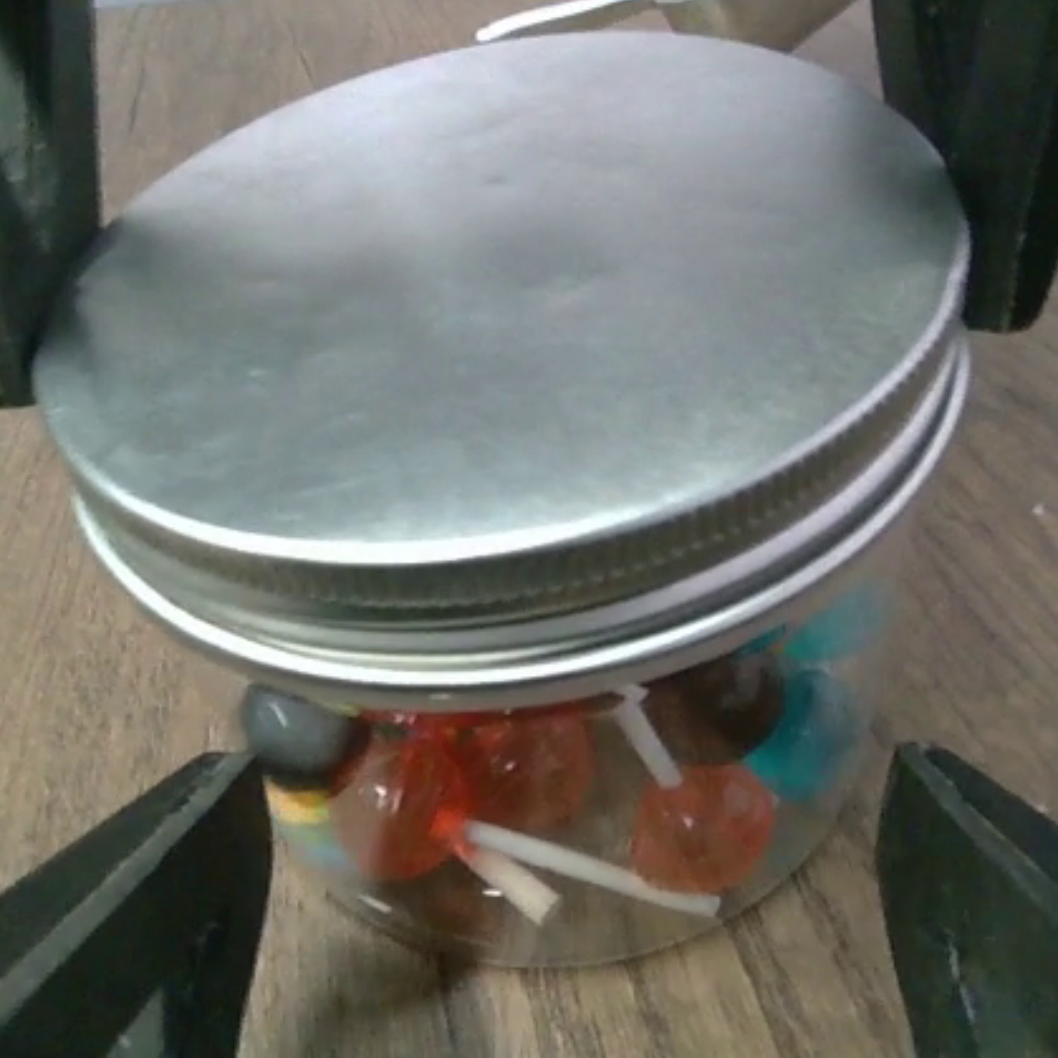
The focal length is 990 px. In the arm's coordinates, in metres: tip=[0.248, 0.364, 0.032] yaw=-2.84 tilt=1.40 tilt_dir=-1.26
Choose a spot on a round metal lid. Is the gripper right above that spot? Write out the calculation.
Round metal lid: at (523, 324)
Where the gripper would land: (571, 807)
Error right in the picture ≈ -0.003 m
Error up in the picture ≈ 0.010 m
Picture right, in the arm's axes = (cos(yaw), sin(yaw)) = (cos(-2.84), sin(-2.84)) = (-0.955, -0.297)
Picture up, in the arm's axes = (-sin(yaw), cos(yaw)) = (0.297, -0.955)
Move = error right × picture right + error up × picture up = -0.003 × (-0.955, -0.297) + 0.010 × (0.297, -0.955) = (0.006, -0.009) m
New position = tip + move = (0.248, 0.364) + (0.006, -0.009) = (0.254, 0.355) m
Length of the move = √(0.006² + (-0.009)²) = 0.011 m
Lined up (within 0.02 m)? 0.011 < 0.02, so yes
